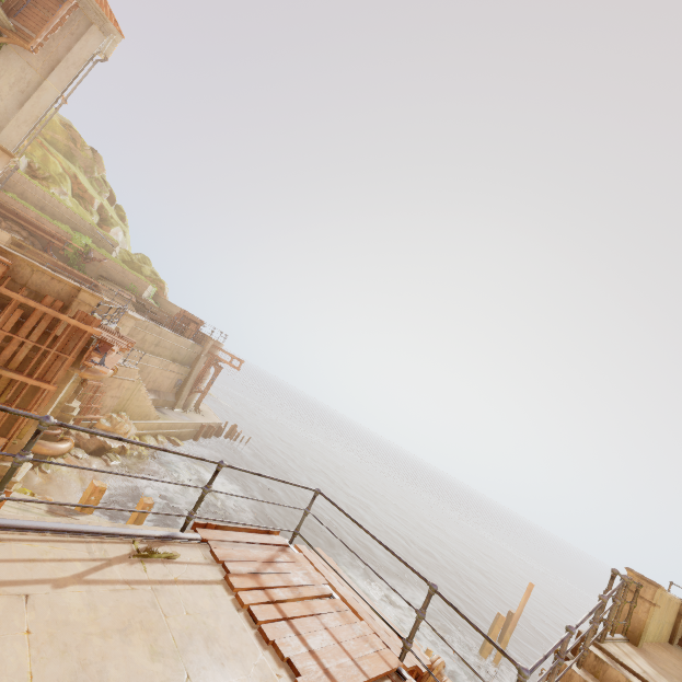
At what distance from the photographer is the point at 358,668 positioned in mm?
3718

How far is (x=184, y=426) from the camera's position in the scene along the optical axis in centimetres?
2886

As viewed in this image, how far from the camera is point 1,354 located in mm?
8986

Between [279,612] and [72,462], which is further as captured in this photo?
[72,462]

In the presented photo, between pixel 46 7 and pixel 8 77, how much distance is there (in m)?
3.56

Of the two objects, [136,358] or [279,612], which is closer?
[279,612]

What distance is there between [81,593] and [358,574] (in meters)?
26.9

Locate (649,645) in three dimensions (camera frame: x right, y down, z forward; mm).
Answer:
(6548, 6463, 7452)

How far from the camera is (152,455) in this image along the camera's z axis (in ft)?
79.7

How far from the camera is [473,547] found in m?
61.9

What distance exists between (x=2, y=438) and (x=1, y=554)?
899 centimetres

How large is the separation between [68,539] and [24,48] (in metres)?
22.2

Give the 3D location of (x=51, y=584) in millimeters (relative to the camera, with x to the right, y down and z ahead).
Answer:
(-2316, 1949, 2790)

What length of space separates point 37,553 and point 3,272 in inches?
345

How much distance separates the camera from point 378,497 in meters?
58.6

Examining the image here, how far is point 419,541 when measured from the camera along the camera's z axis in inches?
1764

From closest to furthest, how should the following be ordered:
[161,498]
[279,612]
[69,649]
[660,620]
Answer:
[69,649]
[279,612]
[660,620]
[161,498]

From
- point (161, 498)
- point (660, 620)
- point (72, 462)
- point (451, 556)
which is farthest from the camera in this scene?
point (451, 556)

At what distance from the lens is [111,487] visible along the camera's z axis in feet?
56.1

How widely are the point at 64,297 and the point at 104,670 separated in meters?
10.2

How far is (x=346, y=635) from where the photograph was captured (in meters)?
4.15

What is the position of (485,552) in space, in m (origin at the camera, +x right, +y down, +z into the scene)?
(26.51, 38.84, 64.36)

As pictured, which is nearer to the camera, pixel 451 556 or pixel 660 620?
pixel 660 620
